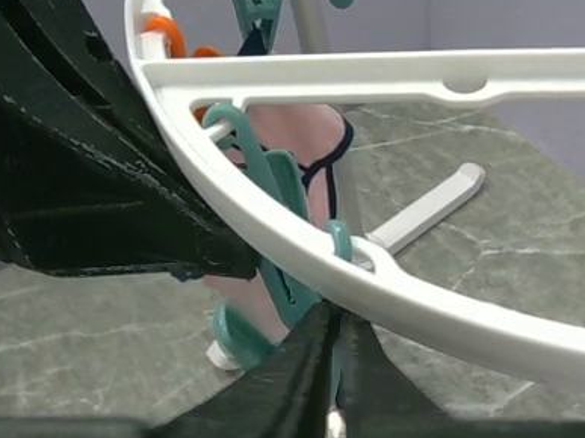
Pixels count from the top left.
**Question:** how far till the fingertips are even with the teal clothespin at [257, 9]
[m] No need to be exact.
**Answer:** 0.13

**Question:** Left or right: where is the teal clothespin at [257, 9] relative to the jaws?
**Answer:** left

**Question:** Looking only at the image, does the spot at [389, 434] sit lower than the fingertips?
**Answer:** yes

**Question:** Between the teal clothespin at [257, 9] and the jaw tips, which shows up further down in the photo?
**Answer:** the jaw tips

